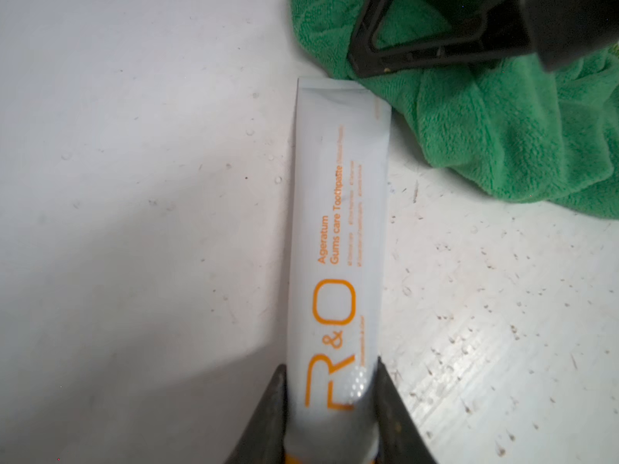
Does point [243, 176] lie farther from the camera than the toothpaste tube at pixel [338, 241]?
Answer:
yes
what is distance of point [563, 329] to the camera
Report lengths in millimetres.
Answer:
105 millimeters
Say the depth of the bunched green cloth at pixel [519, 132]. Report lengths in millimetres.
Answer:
103 millimeters
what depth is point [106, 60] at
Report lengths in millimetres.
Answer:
141 millimeters
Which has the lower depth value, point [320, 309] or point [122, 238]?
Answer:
point [320, 309]
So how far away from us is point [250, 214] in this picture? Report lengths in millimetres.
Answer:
118 millimeters
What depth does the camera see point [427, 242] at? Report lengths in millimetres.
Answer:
115 millimeters
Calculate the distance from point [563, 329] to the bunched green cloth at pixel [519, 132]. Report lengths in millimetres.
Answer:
81 millimeters
